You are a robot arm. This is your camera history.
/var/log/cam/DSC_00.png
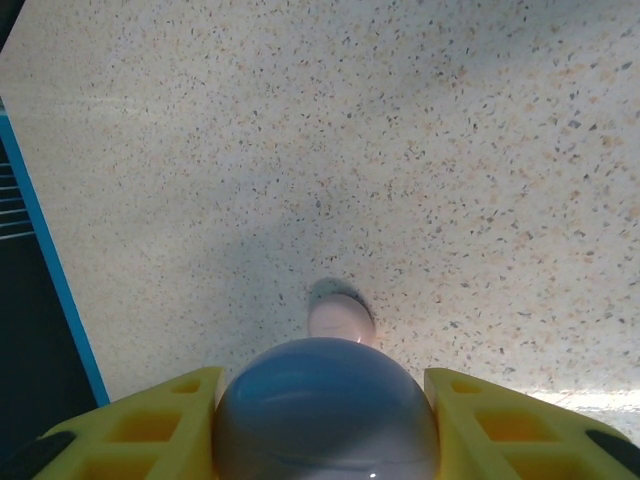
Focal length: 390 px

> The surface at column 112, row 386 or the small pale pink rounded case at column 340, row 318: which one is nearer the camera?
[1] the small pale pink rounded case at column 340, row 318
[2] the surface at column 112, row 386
[1]
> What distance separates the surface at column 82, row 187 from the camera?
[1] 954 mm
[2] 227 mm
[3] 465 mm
[3]
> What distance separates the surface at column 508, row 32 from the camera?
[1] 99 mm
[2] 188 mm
[2]
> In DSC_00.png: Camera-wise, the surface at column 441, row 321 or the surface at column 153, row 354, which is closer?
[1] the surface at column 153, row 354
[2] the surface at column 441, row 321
[2]
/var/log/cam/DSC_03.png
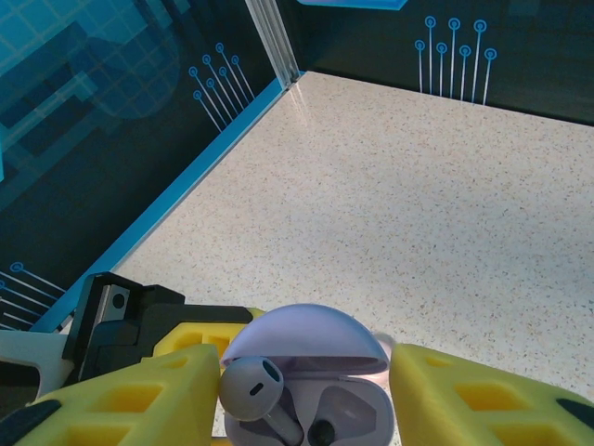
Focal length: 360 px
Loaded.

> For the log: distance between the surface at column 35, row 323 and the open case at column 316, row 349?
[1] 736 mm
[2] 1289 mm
[1]
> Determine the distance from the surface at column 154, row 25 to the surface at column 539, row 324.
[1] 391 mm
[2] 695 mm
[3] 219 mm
[2]
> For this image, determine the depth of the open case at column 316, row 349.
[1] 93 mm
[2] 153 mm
[1]
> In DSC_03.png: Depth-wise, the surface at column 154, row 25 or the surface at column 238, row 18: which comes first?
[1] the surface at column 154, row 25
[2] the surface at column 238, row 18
[1]
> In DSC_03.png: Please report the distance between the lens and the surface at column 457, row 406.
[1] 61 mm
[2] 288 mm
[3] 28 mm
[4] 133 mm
[1]
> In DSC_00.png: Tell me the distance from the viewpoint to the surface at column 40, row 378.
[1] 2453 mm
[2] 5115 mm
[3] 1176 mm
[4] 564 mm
[4]
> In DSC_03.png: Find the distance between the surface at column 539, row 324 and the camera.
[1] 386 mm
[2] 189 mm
[1]
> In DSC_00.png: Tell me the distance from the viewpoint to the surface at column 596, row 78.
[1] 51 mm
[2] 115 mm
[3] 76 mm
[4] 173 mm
[4]
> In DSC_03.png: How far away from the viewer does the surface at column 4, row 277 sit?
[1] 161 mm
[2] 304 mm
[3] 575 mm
[3]
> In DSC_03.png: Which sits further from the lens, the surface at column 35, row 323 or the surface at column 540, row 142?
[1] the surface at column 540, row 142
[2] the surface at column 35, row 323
[2]
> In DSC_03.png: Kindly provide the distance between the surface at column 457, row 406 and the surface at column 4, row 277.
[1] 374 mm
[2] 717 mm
[2]
